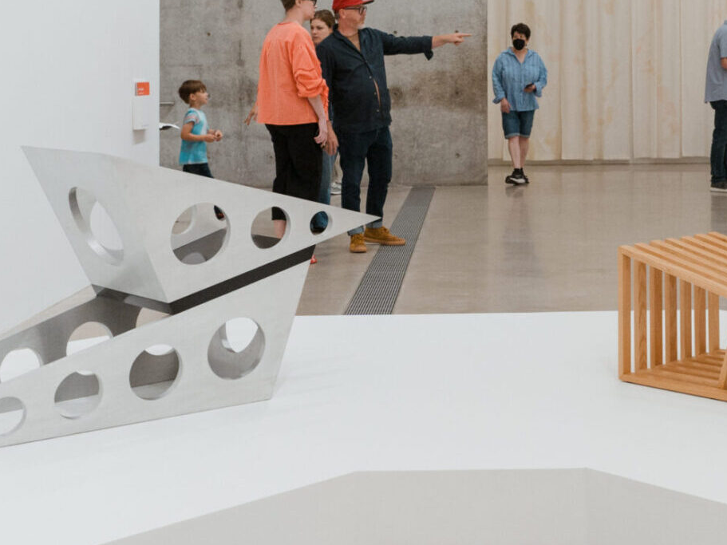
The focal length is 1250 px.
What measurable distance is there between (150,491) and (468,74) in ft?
29.8

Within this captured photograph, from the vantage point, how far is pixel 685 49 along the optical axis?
46.5ft

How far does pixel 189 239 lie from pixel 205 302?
37 centimetres

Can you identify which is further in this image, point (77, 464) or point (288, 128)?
point (288, 128)

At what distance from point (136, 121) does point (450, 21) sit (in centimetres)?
528

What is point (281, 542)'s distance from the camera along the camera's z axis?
254 cm

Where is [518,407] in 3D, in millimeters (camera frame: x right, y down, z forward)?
(379, 330, 3053)

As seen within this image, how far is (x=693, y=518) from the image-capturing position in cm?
237

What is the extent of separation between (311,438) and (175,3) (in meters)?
8.98

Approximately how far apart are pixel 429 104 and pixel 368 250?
433 cm

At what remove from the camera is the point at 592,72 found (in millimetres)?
14291

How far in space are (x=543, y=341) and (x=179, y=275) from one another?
4.01 ft

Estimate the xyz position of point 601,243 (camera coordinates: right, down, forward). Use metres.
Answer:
(1.42, -0.17, 7.39)

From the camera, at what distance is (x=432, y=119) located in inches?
449

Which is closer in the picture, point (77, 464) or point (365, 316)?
point (77, 464)

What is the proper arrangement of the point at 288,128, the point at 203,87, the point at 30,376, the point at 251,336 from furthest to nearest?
the point at 203,87 → the point at 288,128 → the point at 251,336 → the point at 30,376

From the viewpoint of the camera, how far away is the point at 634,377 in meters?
3.24

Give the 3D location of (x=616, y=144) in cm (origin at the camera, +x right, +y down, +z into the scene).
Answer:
(297, -151, 1445)

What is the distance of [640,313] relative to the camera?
329 centimetres

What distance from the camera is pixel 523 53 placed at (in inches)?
458

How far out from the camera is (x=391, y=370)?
350cm

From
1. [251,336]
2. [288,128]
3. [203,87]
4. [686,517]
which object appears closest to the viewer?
[686,517]

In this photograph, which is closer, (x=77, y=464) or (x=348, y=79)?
(x=77, y=464)
